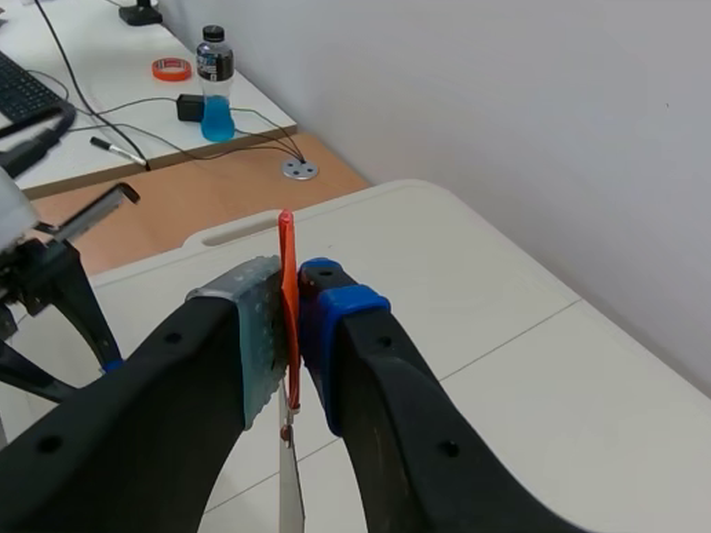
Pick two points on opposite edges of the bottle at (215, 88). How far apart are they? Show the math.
Physical span ≈ 22.5 cm
Opposite edges: (214, 25), (217, 141)
Span in the image = sqrt((217 - 214)^2 + (141 - 25)^2) = 116 px
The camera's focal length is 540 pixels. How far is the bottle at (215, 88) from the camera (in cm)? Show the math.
Depth = focal length * physical span / span in the image = 540 * 22.5 / 116 = 104.7 cm
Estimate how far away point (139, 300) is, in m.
0.520
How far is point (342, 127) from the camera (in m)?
1.075
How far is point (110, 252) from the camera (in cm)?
86.2
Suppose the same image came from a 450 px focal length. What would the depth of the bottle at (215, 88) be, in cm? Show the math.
Depth = focal length * physical span / span in the image = 450 * 22.5 / 116 = 87.3 cm
